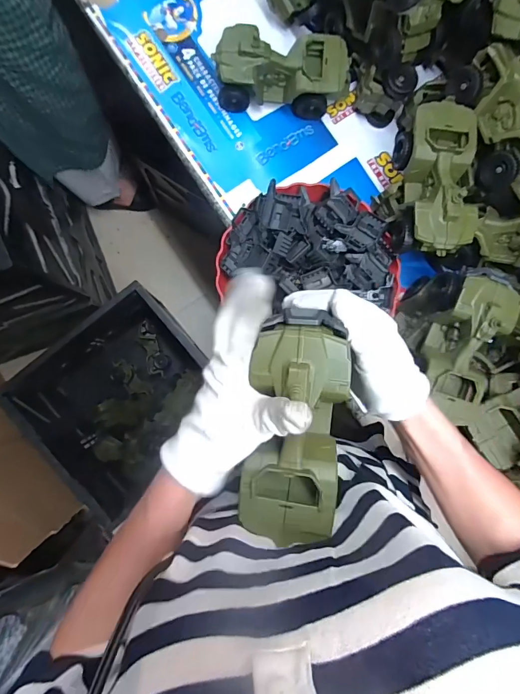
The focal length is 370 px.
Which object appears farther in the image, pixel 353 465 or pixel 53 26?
pixel 53 26

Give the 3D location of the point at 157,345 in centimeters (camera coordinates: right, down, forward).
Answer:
(-31.5, -0.5, 114.3)

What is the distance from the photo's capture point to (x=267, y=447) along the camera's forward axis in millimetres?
314

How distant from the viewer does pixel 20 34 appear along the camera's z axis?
1.896 ft

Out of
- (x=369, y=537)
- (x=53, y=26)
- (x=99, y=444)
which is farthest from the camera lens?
(x=99, y=444)

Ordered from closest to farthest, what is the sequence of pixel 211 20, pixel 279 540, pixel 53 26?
pixel 279 540 → pixel 211 20 → pixel 53 26

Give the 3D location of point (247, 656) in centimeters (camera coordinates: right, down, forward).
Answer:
(-0.6, 14.9, 17.9)

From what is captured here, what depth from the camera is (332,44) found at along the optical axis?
0.493 metres

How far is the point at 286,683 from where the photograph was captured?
0.167 metres

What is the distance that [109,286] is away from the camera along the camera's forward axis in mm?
1158

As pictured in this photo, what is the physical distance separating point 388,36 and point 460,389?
0.446 meters

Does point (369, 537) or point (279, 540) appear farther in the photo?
point (279, 540)

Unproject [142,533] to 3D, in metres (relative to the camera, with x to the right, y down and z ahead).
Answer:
(-0.094, 0.149, 0.298)

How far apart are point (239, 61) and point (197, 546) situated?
56.3 cm

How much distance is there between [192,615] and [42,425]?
95.3cm

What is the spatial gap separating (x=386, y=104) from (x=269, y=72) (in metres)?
0.170

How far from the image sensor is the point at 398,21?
44.5cm

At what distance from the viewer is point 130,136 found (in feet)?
3.335

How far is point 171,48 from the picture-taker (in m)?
0.549

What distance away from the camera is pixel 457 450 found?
32.4 cm

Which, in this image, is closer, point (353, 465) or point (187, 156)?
point (353, 465)

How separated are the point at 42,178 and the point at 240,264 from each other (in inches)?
25.88

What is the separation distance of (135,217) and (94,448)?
72.8 centimetres
